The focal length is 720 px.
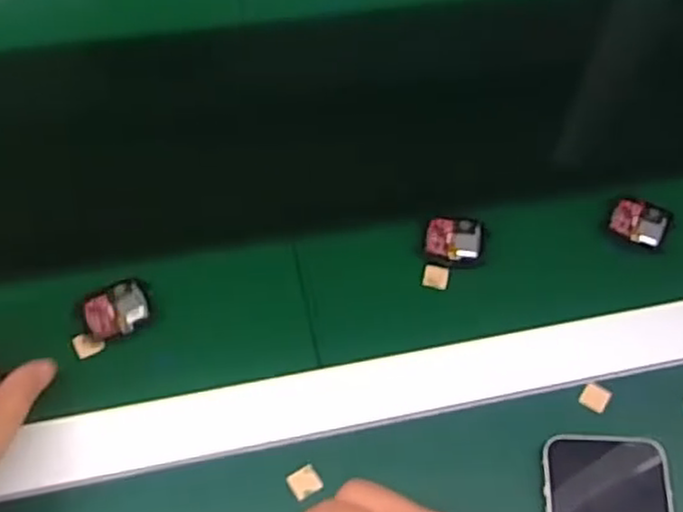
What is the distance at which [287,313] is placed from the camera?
1.523ft

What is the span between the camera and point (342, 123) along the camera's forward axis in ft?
3.548

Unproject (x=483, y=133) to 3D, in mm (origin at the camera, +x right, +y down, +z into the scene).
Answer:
(198, -162, 1006)

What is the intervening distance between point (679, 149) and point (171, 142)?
69.3 cm

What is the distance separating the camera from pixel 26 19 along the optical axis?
626mm

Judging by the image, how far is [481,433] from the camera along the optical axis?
1.362ft

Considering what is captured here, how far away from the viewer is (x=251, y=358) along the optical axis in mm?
452

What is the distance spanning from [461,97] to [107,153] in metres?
0.504

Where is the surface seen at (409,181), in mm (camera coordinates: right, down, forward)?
(103, -103, 1075)

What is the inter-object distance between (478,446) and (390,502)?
0.110 metres

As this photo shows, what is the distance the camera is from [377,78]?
41.22 inches

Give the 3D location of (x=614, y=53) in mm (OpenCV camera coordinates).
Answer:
(321, -230, 859)

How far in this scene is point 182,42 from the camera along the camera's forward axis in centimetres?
105.6

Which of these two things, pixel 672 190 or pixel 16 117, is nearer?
pixel 672 190

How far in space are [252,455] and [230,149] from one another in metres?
0.757

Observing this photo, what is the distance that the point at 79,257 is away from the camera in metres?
1.092

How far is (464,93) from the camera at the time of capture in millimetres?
1002

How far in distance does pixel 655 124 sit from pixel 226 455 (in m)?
0.629

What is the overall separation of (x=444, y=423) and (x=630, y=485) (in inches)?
4.40
